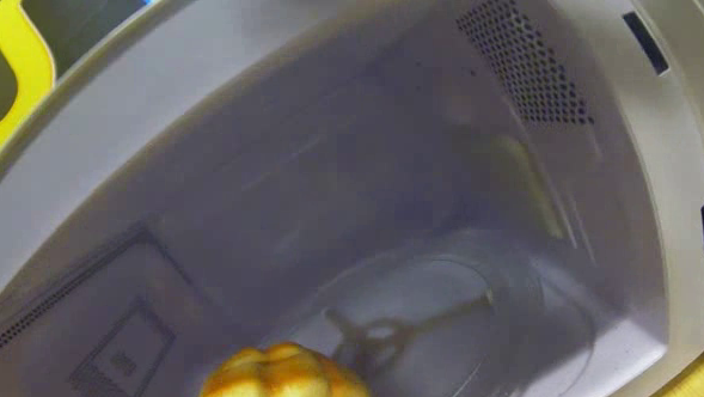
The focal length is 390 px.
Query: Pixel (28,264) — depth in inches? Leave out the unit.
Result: 3.2
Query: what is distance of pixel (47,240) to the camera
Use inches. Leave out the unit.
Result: 3.2
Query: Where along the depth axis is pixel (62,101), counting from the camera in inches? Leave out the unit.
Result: 3.0
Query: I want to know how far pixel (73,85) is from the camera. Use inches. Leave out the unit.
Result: 3.0
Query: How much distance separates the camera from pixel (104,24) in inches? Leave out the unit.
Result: 14.4
